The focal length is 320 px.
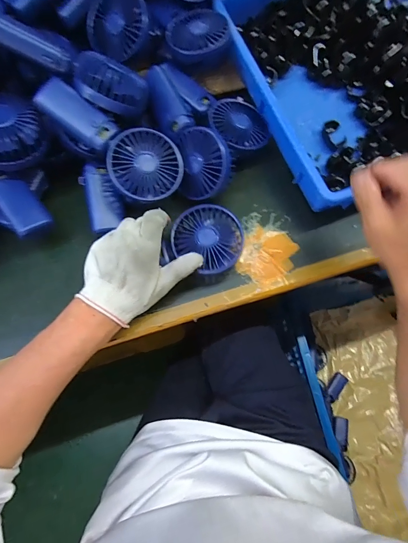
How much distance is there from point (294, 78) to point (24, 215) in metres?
0.442

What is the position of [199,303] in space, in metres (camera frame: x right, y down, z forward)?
(-0.006, 0.041, 0.404)

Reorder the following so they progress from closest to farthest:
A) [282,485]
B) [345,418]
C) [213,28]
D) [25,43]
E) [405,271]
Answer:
[405,271] → [25,43] → [282,485] → [213,28] → [345,418]

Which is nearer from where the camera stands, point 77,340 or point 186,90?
point 77,340

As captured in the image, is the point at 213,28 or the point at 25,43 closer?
the point at 25,43

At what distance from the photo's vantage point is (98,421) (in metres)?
0.910

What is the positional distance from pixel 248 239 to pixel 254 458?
28.4 cm

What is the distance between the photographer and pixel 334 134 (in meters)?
0.468

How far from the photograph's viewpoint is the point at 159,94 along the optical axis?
0.413 metres

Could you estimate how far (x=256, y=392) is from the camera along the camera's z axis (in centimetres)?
47.0

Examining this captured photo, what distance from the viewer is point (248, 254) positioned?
1.386 feet

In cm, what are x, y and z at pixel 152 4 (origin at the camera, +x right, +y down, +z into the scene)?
(-7.8, -40.8, 48.5)

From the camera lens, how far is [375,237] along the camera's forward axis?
1.019 ft

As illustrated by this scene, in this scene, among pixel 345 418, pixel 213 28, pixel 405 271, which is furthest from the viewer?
pixel 345 418

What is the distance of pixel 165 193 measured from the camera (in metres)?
0.394

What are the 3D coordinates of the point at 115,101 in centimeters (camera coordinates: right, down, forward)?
(-10.4, -20.1, 37.6)

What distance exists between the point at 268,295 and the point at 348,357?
31.14 inches

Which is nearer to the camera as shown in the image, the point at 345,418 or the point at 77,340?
the point at 77,340

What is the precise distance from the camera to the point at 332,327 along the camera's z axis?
1060 mm

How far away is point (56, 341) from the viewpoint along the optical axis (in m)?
0.319

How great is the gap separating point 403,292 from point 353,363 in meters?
0.831

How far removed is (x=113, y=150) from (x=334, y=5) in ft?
1.349

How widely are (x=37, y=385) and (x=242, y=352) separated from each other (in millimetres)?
291
